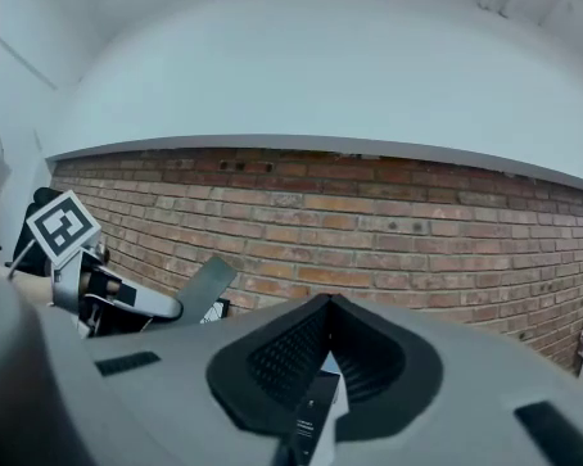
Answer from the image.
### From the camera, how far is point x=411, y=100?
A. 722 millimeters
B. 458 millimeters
B

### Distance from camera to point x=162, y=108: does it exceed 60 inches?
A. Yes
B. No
B

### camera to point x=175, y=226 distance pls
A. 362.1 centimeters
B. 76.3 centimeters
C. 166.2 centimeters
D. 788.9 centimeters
B

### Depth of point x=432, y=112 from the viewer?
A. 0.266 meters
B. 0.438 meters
B

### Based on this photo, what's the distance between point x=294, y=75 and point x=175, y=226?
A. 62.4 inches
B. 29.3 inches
B

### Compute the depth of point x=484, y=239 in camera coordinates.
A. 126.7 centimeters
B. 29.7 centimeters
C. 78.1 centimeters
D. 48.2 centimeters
D

